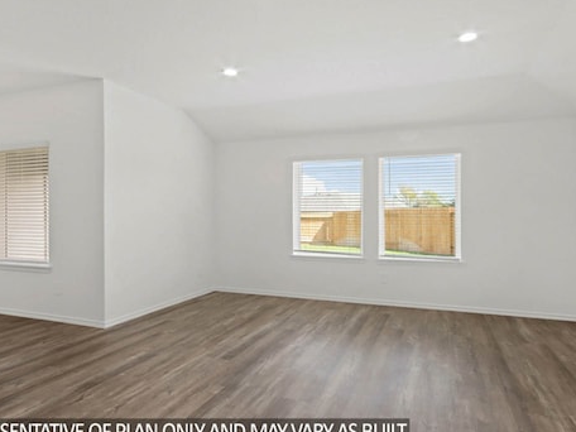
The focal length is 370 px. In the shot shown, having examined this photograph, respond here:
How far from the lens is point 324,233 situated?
5936 millimetres

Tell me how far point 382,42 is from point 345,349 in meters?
2.89

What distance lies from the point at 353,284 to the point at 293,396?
3.09 meters

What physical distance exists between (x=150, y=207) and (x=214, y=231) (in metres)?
1.61

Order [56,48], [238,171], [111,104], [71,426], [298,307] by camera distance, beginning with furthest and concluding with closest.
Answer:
[238,171], [298,307], [111,104], [56,48], [71,426]

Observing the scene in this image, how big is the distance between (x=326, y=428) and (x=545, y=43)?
362 cm

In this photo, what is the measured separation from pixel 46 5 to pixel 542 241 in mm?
5718

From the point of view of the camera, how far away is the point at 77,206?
4.39 metres

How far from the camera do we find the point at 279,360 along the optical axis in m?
3.31

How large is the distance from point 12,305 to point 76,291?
1.15 metres

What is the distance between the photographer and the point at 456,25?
293 cm

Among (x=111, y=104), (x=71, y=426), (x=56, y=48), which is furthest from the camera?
(x=111, y=104)

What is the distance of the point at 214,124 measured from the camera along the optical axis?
5846 mm

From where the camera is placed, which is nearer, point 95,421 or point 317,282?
point 95,421

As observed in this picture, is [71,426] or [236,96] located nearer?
[71,426]

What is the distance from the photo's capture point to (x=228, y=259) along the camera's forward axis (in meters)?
6.35

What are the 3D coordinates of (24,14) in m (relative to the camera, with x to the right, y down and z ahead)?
(-2.03, -1.55, 2.88)

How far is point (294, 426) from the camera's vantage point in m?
2.27

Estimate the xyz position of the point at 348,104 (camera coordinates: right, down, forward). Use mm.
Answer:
(800, -1482, 4862)

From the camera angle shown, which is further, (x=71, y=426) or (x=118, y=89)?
(x=118, y=89)

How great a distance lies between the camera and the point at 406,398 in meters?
2.60

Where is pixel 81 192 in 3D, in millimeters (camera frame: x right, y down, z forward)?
(-2423, -273, 4364)

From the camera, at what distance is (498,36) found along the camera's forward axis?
3.09m
